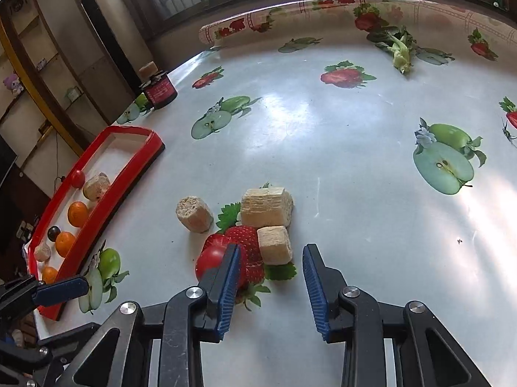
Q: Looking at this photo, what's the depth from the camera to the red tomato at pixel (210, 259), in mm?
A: Looks like 132 mm.
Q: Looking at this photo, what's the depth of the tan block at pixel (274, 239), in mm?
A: Looks like 133 mm.
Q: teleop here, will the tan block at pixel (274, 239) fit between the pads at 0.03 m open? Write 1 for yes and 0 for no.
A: 1
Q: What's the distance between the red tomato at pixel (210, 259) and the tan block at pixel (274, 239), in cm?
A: Just about 4.1 cm.
